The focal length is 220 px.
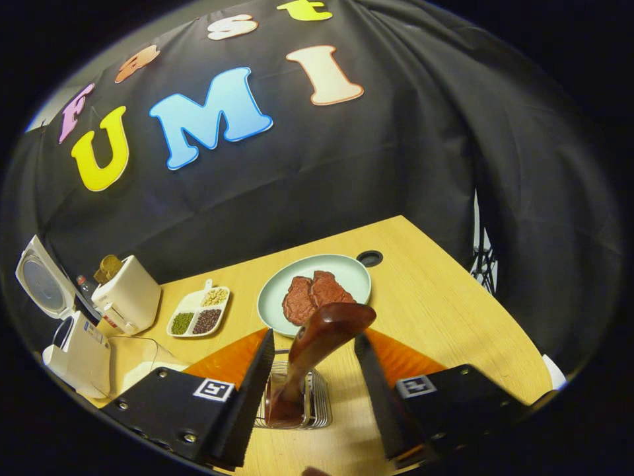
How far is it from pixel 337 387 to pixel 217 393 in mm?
194

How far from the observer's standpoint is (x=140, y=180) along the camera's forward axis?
472 mm

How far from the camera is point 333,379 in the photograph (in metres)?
0.198

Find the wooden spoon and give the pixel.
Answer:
[319,344]

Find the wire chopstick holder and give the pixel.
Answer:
(320, 407)

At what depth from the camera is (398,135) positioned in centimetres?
49.0

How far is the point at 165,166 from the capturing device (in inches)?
18.97

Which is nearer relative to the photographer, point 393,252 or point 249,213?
point 393,252

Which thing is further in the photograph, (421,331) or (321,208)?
(321,208)

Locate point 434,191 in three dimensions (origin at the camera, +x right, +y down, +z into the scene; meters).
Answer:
(0.332, -0.151, 0.523)

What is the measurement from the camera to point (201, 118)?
0.453 meters

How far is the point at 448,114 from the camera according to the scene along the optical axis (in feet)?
1.357

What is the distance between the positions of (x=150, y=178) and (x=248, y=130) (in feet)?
1.139

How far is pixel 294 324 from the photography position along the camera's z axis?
0.939ft

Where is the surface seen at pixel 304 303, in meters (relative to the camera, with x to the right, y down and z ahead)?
(-0.018, 0.114, 0.310)

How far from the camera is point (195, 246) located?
59.0 centimetres

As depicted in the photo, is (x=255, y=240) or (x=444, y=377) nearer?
(x=444, y=377)

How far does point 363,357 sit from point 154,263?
75.5 centimetres

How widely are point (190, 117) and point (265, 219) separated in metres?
0.437
